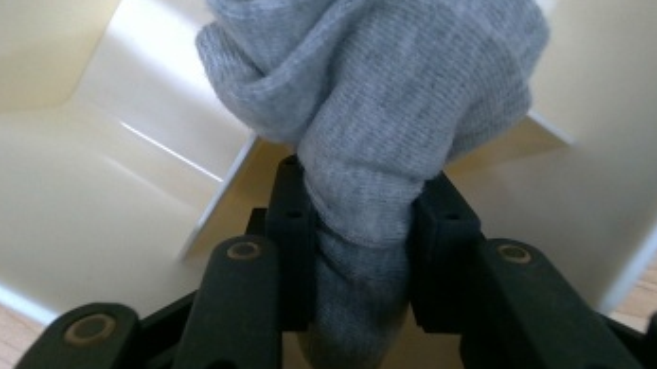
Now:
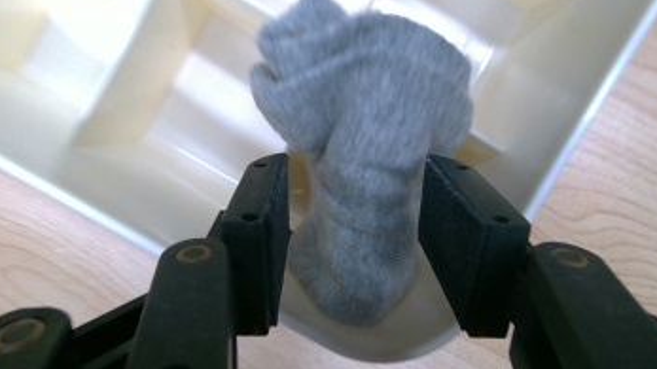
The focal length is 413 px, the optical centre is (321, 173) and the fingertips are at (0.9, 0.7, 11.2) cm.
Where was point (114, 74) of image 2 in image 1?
out of view
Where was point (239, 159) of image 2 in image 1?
[205, 139]
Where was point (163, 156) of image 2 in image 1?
[100, 132]
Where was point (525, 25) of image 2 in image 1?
out of view
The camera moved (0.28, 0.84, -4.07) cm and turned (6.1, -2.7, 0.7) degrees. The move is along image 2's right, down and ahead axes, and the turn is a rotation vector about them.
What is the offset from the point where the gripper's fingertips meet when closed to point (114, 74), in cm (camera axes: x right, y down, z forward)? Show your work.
Same point in image 1: out of view, so can't triangulate
Depth by eye ≈ 12.4 cm
Right of the camera = (x − centre x) × depth ÷ focal length = (114 − 321) × 12.4 ÷ 413 = -6.2 cm
Down from the camera = (y − centre y) × depth ÷ focal length = (74 − 173) × 12.4 ÷ 413 = -3.0 cm
From the fingertips = (right, down, depth) − fingertips = (-6.2, -3.0, 12.4) − (0.9, 0.7, 11.2) = (-7.1, -3.7, 1.2) cm
Between the fingers? no
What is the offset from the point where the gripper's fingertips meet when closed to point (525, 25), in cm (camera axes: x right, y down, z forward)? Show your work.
Same point in image 1: out of view, so can't triangulate
Depth by eye ≈ 16.2 cm
Right of the camera = (x − centre x) × depth ÷ focal length = (525 − 321) × 16.2 ÷ 413 = 8.0 cm
Down from the camera = (y − centre y) × depth ÷ focal length = (25 − 173) × 16.2 ÷ 413 = -5.8 cm
From the fingertips = (right, down, depth) − fingertips = (8.0, -5.8, 16.2) − (0.9, 0.7, 11.2) = (7.1, -6.5, 5.0) cm
Between the fingers? no
